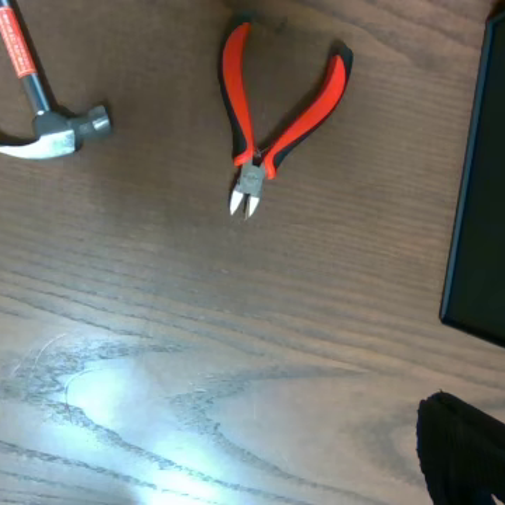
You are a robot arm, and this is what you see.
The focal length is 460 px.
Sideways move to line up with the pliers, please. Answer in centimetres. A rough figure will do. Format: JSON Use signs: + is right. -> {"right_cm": 3}
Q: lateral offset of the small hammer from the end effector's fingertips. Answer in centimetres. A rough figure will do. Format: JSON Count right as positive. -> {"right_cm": -7}
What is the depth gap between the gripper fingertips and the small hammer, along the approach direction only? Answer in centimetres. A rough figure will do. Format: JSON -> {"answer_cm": 17}
